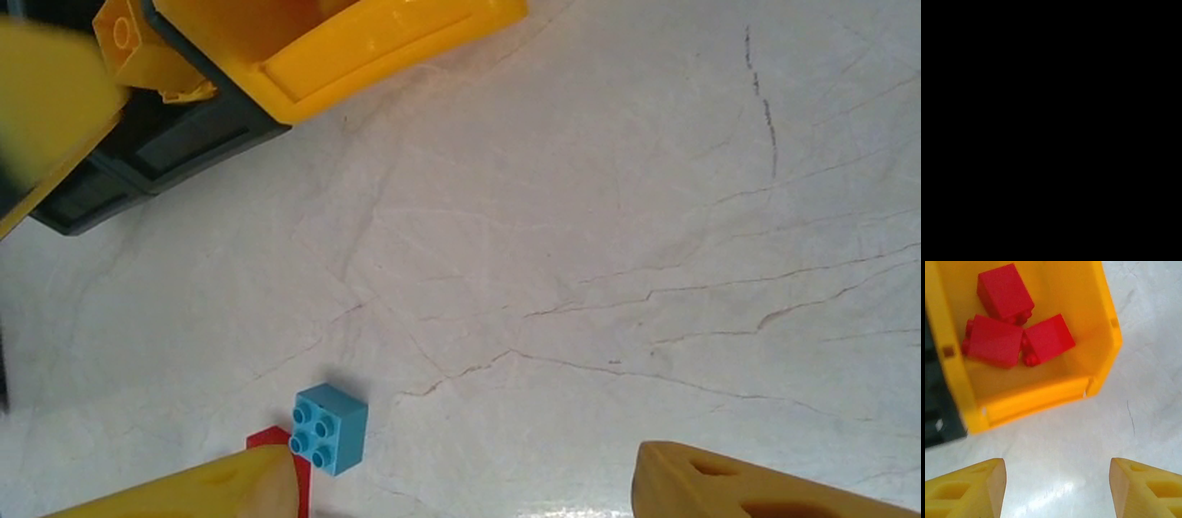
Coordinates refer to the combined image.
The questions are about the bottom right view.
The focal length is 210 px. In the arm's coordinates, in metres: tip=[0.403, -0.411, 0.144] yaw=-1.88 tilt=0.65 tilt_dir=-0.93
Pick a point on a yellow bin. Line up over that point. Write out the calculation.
Yellow bin: at (1032, 397)
Spot straight below the gripper: (1006, 434)
Gap right in the picture ≈ 0.011 m
Gap up in the picture ≈ 0.034 m
Picture right, in the arm's axes = (cos(yaw), sin(yaw)) = (cos(-1.88), sin(-1.88)) = (-0.304, -0.953)
Picture up, in the arm's axes = (-sin(yaw), cos(yaw)) = (0.953, -0.304)
Move = gap right × picture right + gap up × picture up = 0.011 × (-0.304, -0.953) + 0.034 × (0.953, -0.304) = (0.029, -0.021) m
Goal = tip + move = (0.403, -0.411) + (0.029, -0.021) = (0.432, -0.432) m
Distance to move = √(0.029² + (-0.021)²) = 0.036 m
Lined up already (within 0.02 m)? 0.036 ≥ 0.02, so no
